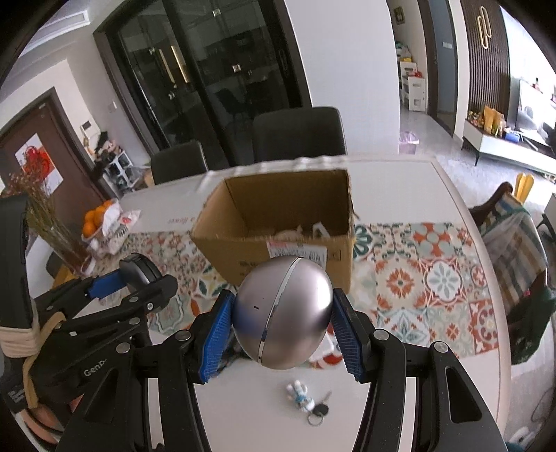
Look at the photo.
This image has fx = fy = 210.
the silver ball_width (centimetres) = 4.9
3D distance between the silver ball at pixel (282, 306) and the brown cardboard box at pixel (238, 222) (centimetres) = 37.2
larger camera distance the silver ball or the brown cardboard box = brown cardboard box
